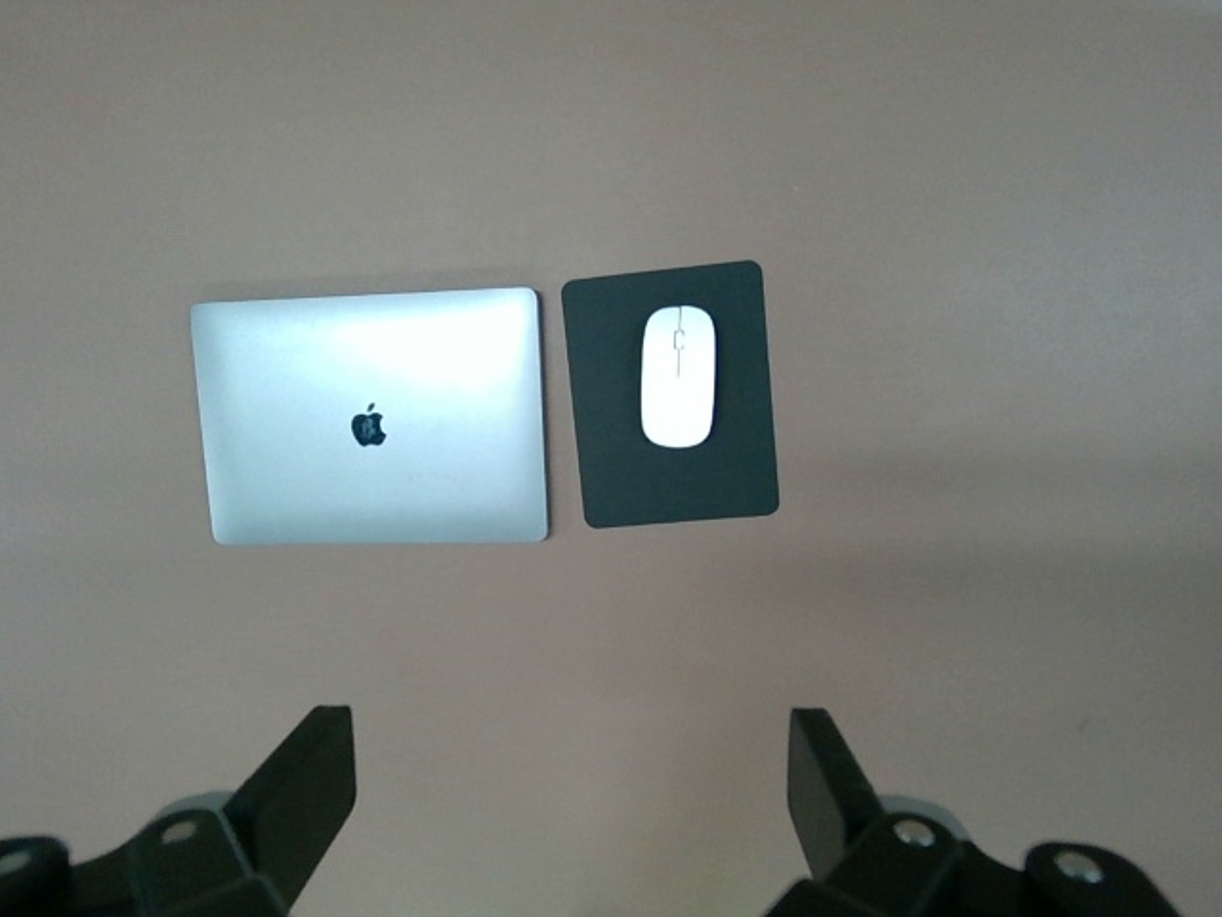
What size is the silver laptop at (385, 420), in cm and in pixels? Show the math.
Physical size: about 30.0 cm
Edges: (203, 429), (541, 414)
Apparent size = sqrt((541 - 203)^2 + (429 - 414)^2) = 338 px
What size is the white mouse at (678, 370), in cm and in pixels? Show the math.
Physical size: about 11.3 cm
Edges: (678, 306), (678, 447)
Apparent size = 447 - 306 = 141 px
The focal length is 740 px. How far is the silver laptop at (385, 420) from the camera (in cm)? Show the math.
Distance from the camera = focal length * physical size / apparent size = 740 * 30.0 / 338 = 65.7 cm
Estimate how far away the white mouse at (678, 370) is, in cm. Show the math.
Distance from the camera = focal length * physical size / apparent size = 740 * 11.3 / 141 = 59.3 cm
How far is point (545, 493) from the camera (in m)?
0.626
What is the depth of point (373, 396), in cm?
62.5
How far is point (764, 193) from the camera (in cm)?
58.8
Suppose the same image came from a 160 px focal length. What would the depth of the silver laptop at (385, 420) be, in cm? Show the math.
Distance from the camera = focal length * physical size / apparent size = 160 * 30.0 / 338 = 14.2 cm
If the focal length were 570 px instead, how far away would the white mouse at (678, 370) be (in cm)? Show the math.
Distance from the camera = focal length * physical size / apparent size = 570 * 11.3 / 141 = 45.7 cm
